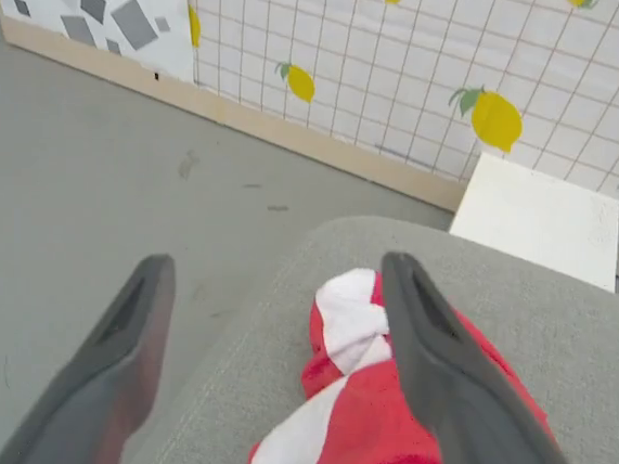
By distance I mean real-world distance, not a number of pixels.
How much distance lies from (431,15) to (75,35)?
787 millimetres

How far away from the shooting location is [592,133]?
2.712 ft

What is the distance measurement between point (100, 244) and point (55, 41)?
60.6cm

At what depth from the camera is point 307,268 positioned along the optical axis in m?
0.411

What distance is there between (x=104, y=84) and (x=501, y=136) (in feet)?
2.881

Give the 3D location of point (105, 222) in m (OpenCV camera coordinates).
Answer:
(-0.360, -0.018, 0.904)

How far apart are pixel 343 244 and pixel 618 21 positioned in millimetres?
548

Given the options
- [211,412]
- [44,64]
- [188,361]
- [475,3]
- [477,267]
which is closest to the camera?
[211,412]

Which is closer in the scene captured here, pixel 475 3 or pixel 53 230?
pixel 475 3

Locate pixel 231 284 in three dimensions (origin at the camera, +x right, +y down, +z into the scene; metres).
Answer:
(-0.127, 0.083, 0.841)

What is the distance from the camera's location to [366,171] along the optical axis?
104.5 centimetres

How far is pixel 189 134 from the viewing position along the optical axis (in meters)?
1.108

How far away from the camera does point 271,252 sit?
0.898m

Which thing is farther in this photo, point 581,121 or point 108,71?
point 108,71

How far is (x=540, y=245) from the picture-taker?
0.773 m

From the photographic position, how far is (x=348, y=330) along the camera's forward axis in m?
0.306

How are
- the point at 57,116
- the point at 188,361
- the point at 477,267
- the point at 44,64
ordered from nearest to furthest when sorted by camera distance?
the point at 477,267 < the point at 188,361 < the point at 57,116 < the point at 44,64

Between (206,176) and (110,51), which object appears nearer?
(206,176)

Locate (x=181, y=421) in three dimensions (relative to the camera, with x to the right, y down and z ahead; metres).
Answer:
(-0.075, 0.110, 0.304)

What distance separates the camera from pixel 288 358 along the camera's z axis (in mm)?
349

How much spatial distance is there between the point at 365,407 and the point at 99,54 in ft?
3.716

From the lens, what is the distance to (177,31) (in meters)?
1.019

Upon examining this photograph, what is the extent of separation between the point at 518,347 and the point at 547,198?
21.61 inches
